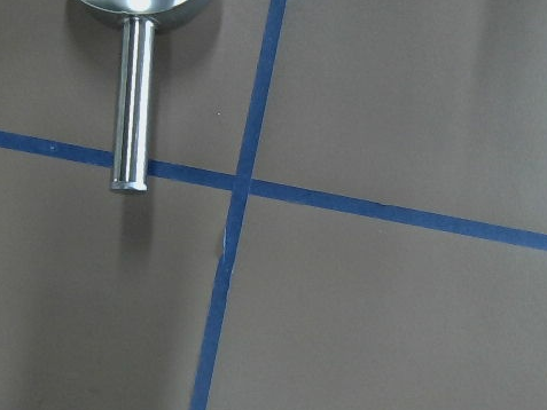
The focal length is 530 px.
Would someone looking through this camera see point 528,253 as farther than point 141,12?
Yes

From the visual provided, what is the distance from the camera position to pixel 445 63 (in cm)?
33.7

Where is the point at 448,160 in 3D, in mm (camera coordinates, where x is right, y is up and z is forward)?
(111, 28, 335)

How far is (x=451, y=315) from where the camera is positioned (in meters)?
0.331

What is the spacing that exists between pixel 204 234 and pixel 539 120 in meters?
0.225

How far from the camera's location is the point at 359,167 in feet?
1.089

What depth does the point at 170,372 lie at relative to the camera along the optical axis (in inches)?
12.66

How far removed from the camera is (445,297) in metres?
0.332

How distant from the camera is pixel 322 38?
13.14 inches

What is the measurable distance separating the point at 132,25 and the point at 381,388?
25.6 cm

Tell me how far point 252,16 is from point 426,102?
123 millimetres

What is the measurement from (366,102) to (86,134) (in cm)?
17.5

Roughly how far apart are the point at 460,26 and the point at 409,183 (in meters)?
0.108

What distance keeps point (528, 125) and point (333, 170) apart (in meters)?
0.129

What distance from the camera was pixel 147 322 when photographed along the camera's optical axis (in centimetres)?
32.2

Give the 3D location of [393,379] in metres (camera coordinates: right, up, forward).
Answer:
(0.073, -0.107, 0.328)

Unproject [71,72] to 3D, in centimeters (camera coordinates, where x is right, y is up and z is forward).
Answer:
(-12.5, 8.2, 32.5)

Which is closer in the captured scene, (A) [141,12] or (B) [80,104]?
(A) [141,12]

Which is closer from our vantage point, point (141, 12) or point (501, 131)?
point (141, 12)

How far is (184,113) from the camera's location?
327 mm

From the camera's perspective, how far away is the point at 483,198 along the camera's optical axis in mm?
335
